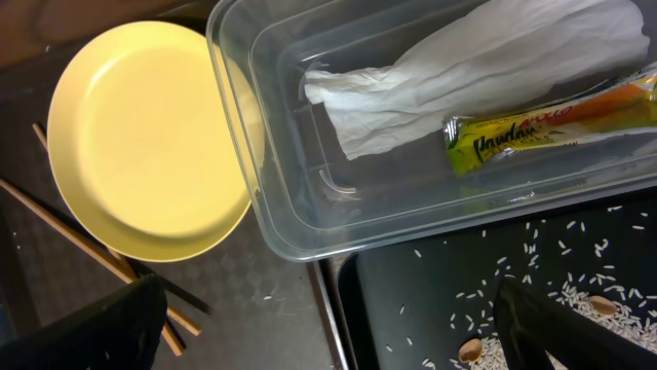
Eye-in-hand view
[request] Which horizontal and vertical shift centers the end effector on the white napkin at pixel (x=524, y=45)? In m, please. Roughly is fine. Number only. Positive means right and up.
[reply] +0.13, +0.06
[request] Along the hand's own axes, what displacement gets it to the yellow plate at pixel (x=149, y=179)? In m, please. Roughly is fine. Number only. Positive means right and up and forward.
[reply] -0.15, -0.04, +0.19
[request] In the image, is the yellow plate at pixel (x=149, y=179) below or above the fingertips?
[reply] above
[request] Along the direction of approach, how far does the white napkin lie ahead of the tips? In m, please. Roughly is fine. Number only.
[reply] 0.16
